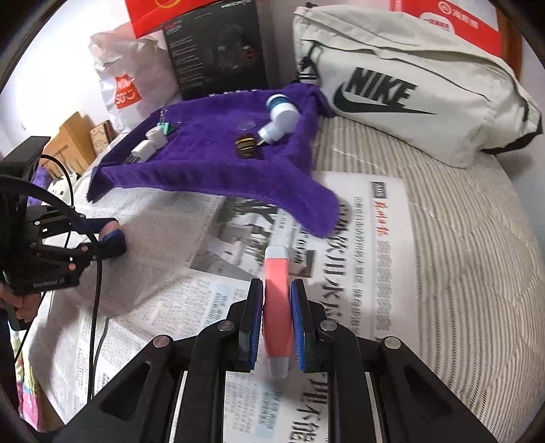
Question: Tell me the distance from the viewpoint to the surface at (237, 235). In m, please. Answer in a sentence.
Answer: It's about 0.172 metres away.

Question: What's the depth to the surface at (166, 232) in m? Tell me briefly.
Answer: 0.185 metres or so.

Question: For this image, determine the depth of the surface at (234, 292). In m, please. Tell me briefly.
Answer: Roughly 0.143 metres.

